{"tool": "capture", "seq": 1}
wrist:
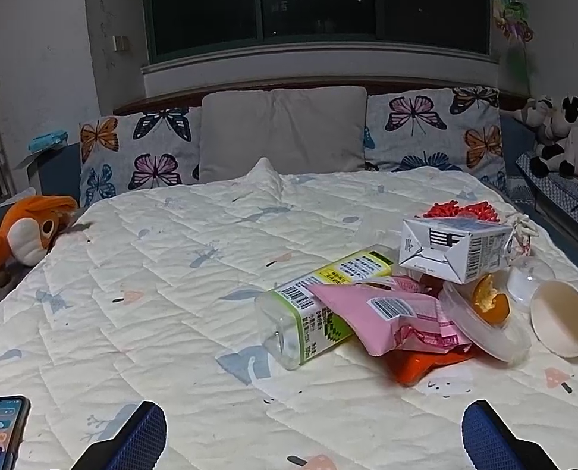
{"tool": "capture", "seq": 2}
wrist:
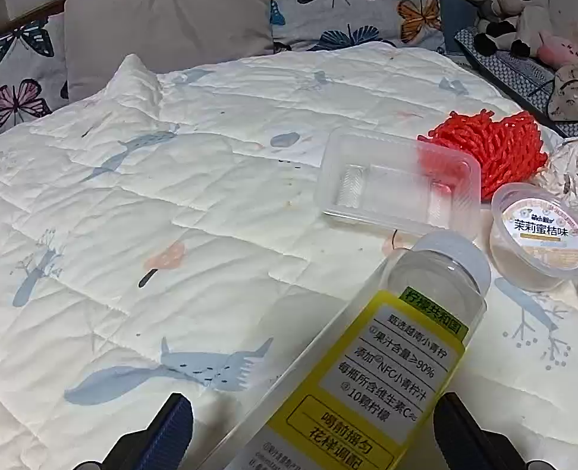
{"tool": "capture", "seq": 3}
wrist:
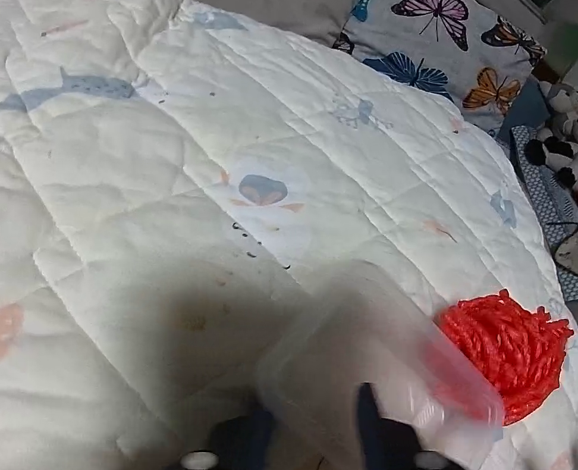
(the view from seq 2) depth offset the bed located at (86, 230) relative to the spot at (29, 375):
6.8 cm
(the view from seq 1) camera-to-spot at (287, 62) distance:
189.1 cm
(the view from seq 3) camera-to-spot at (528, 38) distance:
79.1 cm
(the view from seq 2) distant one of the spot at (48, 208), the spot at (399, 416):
The spot at (48, 208)
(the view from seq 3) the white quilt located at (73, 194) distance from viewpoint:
13.3 cm
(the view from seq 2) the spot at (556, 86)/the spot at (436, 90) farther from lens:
The spot at (556, 86)
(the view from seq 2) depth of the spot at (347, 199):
22.4 cm
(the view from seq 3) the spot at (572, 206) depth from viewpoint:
84.1 cm
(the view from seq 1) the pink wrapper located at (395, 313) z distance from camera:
22.2 cm
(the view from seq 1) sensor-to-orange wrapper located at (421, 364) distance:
24.7 cm
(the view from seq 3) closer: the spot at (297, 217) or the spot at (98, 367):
The spot at (98, 367)
